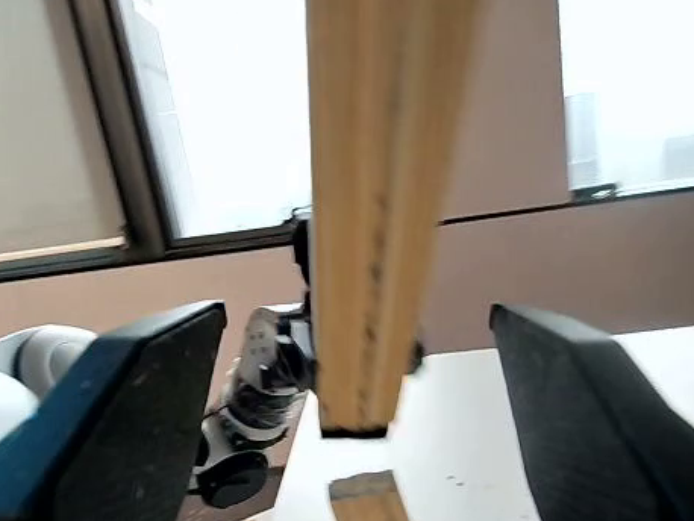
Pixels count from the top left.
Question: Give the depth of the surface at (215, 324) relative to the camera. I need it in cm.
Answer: 10.0cm

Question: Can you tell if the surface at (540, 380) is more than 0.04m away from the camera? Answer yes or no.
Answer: yes

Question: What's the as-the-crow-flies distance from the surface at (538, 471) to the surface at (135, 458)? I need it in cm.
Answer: 6.6cm

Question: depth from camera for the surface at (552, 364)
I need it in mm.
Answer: 72mm

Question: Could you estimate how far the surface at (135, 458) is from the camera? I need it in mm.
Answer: 68mm

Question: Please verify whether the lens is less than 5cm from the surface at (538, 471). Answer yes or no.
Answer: no

